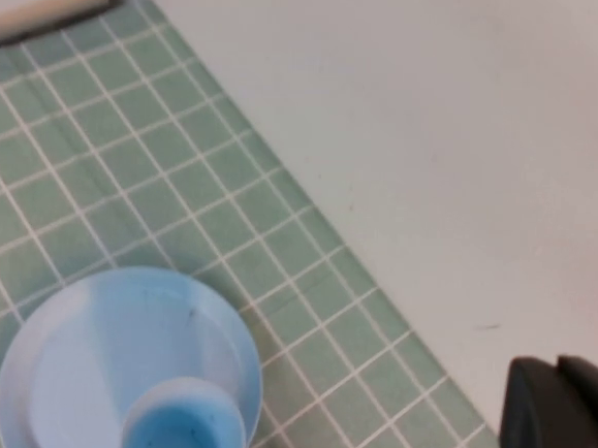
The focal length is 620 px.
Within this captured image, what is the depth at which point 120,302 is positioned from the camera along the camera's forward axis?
20.03 inches

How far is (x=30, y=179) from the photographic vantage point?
556 mm

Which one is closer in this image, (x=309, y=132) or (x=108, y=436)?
(x=108, y=436)

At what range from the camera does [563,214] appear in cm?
36.5

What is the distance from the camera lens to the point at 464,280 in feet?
1.544

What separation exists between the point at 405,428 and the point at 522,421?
0.443 metres

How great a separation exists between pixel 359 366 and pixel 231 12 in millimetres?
332

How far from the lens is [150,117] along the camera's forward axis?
611 millimetres

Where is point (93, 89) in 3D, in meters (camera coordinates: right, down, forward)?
(-0.200, -0.132, 0.612)

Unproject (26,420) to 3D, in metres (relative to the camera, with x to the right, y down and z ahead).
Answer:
(-0.198, 0.143, 0.454)

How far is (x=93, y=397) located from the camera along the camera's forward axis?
1.556ft

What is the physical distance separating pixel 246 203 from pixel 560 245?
29.7cm

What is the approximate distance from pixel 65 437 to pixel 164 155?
26.4 cm

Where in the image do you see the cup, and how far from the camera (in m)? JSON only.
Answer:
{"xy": [182, 440], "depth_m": 0.430}

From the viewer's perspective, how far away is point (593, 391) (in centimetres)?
9.7

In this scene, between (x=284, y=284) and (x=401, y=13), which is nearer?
(x=401, y=13)

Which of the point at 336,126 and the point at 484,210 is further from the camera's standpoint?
the point at 336,126

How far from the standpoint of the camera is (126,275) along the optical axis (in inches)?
20.24
